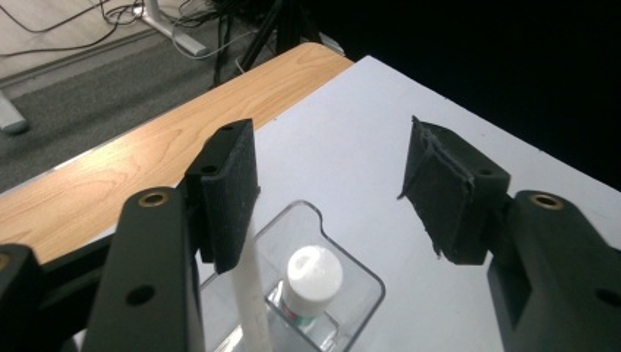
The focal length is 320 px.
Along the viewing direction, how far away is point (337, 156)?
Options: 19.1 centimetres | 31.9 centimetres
31.9 centimetres
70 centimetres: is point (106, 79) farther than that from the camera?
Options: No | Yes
Yes
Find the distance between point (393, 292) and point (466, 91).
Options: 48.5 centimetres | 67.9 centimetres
48.5 centimetres
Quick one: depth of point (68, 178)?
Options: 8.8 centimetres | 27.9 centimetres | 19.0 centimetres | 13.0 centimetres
27.9 centimetres
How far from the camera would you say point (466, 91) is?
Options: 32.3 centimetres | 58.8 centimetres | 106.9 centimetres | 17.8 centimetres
58.8 centimetres
